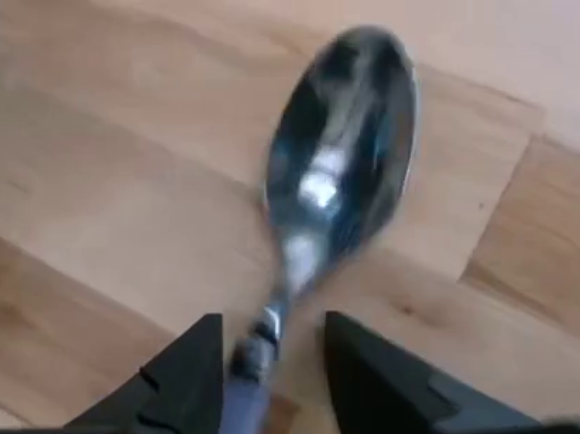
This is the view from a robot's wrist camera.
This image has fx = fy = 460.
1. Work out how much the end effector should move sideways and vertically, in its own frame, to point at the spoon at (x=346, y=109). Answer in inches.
Right by 0.6in; up by 2.0in.
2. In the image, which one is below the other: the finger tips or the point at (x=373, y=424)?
The point at (x=373, y=424).
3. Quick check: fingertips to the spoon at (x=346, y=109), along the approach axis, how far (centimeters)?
Roughly 1.5cm.
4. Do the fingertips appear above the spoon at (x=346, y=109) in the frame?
No.
